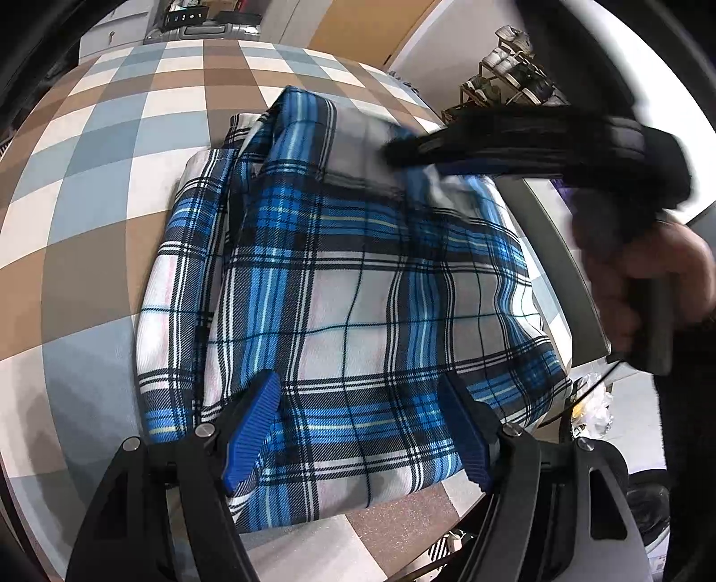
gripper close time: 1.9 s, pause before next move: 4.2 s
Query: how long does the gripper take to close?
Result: the gripper takes 1.9 s to close.
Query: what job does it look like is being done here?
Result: folding a plaid cloth or garment
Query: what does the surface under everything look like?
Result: it's covered in a big check pattern of brown, white and grey-blue.
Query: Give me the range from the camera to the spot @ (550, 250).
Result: Depth: 405 millimeters.
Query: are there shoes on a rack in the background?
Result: yes, there's a rack with shoes on it near the wall.
